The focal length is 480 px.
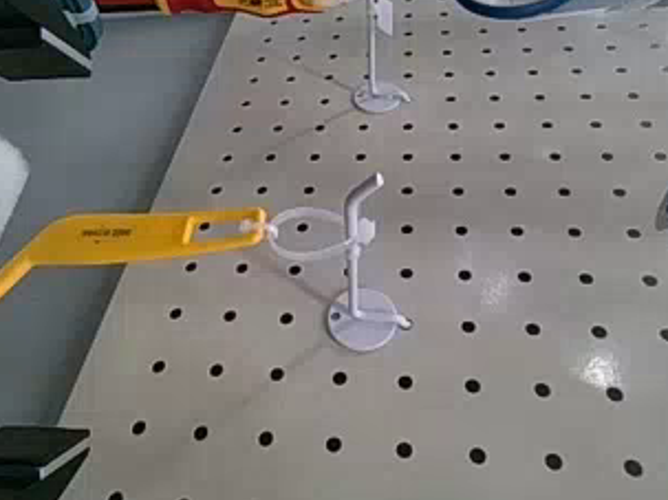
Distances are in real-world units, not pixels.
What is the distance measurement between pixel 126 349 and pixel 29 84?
13.83 inches

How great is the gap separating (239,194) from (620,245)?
21.0 centimetres

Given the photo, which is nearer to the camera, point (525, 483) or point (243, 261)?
point (525, 483)

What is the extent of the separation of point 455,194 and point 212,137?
16.7cm

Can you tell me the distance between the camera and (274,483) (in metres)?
0.189

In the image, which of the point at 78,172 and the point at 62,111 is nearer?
the point at 78,172

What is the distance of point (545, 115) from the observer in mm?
308

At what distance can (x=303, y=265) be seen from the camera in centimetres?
25.3

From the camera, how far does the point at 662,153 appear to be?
279 millimetres

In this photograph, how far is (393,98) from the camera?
12.92 inches

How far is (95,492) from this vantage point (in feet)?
0.630

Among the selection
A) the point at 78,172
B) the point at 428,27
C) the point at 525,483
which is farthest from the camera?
the point at 428,27

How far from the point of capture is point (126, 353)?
0.230 metres

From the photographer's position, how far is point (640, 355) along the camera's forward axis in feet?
0.683

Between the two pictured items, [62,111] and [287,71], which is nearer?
[287,71]

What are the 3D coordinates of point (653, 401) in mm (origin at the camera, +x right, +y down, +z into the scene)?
(131, 63, 196)

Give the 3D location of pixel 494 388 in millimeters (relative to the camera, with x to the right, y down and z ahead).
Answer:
(69, 60, 205)

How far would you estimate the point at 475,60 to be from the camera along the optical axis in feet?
1.152

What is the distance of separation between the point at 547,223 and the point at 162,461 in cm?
22.0

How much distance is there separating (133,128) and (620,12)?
15.54 inches

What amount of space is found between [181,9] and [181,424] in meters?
0.231

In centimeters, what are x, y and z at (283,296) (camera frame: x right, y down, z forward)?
(-2.6, 2.4, 24.2)

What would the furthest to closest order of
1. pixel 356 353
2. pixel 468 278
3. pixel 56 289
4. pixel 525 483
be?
pixel 56 289, pixel 468 278, pixel 356 353, pixel 525 483
